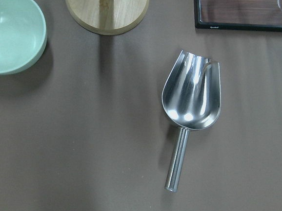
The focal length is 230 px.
[request] What distance separates the metal scoop at column 192, row 101 from the camera, in metres? Round it. Use a full sentence.
[reply] From the lens, the metal scoop at column 192, row 101 is about 0.37 m away.
[request] Tell me if the point at column 264, row 144 is nearer to the camera than 0.3 m.
[reply] nope
[request] How far away does the point at column 59, row 24 sit from the point where this was shot, in metres? Round it. Use a full sentence.
[reply] The point at column 59, row 24 has a depth from the camera of 0.40 m.
[request] Estimate depth: the point at column 160, row 147. Use metres. Round it. Use a full sentence.
[reply] The camera is separated from the point at column 160, row 147 by 0.38 m.
